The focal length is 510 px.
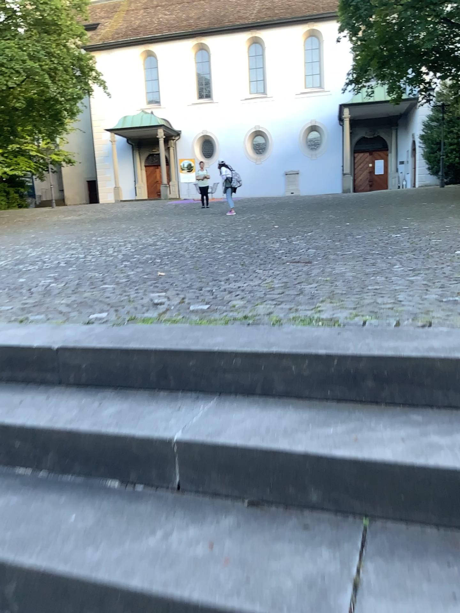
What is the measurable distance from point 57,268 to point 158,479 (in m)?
3.70

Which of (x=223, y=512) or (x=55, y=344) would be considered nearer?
(x=223, y=512)

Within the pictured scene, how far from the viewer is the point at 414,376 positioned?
1368 mm

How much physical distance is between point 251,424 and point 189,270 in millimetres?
2715

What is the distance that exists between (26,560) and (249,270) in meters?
2.89

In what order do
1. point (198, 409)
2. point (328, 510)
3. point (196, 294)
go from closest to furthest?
point (328, 510), point (198, 409), point (196, 294)

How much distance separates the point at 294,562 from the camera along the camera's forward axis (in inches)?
40.5

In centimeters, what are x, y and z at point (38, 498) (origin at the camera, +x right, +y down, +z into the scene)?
(-51, 53, 135)

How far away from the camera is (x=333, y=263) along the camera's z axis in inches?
154

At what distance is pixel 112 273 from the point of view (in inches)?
164

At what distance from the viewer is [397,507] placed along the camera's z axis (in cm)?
111

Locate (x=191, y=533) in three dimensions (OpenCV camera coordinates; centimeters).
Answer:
(-8, 53, 115)

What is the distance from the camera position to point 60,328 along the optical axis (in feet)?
6.93

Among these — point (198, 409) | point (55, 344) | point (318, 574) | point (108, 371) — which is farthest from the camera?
point (55, 344)

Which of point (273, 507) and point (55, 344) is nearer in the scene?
point (273, 507)

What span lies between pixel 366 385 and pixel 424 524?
399 millimetres

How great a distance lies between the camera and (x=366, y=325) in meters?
1.79

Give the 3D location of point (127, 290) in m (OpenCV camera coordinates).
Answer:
(-0.67, -0.07, 3.34)

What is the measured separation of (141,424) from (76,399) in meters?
0.32

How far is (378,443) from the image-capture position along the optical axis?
123 cm

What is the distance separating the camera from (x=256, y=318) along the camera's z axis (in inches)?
84.1

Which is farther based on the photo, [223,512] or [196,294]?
[196,294]

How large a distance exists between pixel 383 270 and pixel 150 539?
270cm
